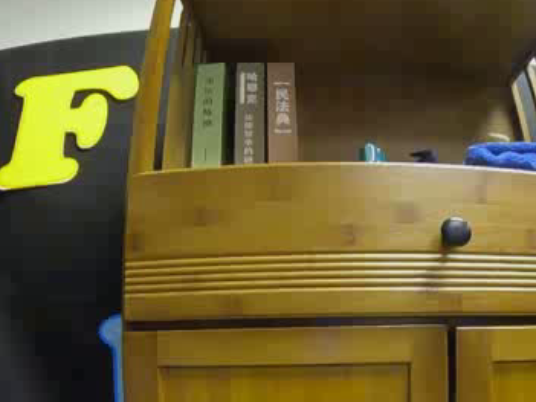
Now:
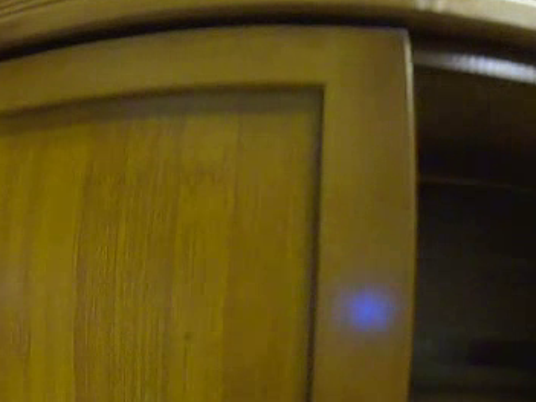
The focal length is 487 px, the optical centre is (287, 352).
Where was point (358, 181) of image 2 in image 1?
out of view
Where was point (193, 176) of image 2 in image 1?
out of view
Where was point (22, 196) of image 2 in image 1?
out of view
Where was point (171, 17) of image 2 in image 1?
[334, 317]
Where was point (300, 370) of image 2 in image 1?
out of view
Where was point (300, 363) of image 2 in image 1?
out of view
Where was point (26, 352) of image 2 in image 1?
out of view
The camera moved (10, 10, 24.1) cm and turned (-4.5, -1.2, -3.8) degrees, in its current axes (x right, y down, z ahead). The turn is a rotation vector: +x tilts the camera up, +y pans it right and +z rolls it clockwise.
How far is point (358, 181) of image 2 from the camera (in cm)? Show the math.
Match in image 1: out of view, so can't triangulate
Estimated depth ≈ 16.1 cm
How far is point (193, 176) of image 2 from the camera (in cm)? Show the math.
Match in image 1: out of view, so can't triangulate
Estimated depth ≈ 16.7 cm
